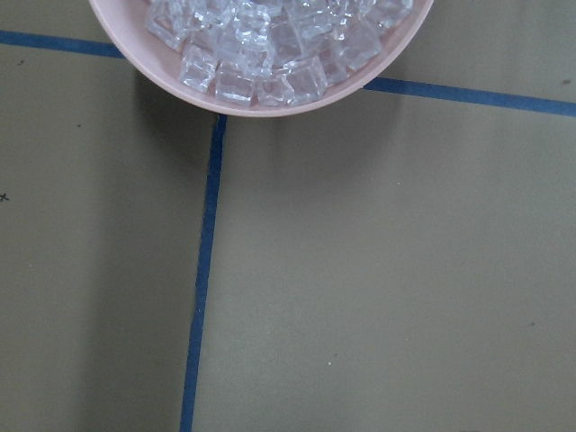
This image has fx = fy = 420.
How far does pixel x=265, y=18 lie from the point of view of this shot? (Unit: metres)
Maybe 0.270 m.
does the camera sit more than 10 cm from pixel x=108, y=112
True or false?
True.
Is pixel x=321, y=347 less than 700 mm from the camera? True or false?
True.
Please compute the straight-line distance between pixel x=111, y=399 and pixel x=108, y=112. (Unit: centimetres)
Looks like 23.8 cm.
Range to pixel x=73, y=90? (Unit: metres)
Estimated at 0.327 m.
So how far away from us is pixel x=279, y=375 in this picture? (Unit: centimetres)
Roughly 34.7 cm.
